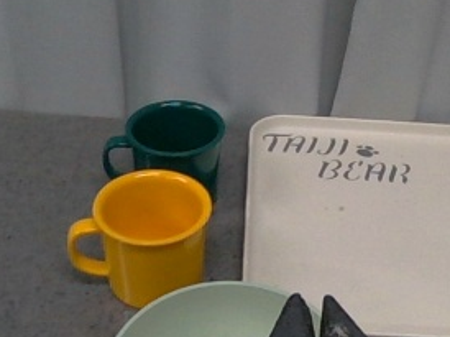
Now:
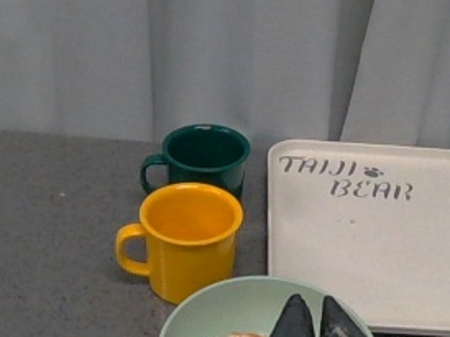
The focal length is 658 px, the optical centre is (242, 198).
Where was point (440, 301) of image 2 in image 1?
[439, 302]
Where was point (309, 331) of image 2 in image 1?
on the gripper
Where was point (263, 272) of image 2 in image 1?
[237, 270]
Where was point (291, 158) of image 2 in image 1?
[276, 136]
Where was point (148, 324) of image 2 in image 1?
[105, 332]
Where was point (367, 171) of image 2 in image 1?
[359, 150]
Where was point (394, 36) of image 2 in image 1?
[391, 0]
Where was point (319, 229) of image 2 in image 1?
[304, 218]
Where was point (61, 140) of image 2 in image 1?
[24, 118]
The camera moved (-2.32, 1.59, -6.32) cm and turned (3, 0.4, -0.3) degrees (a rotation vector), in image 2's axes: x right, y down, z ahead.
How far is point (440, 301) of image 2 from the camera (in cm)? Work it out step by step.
In image 1: (439, 302)
Lens distortion: small
Corrected for the turn = (439, 302) rotated by (-3, -0.4, 0.3) degrees = (435, 338)
Shift in y = 338 - 301 = 37 px
Pixels from centre = 338 - 198 = 140 px
Depth = (focal length · move down - pixels from centre · move ahead) / shift = (658 · 1.59 - 140 · (-6.32)) / 37 = (1046.22 - (-884.8)) / 37 = 1931.02 / 37 = 52.2 cm
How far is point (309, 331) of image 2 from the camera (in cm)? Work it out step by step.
In image 1: it moves with the camera, so can't triangulate
Estimated depth ≈ 8.8 cm
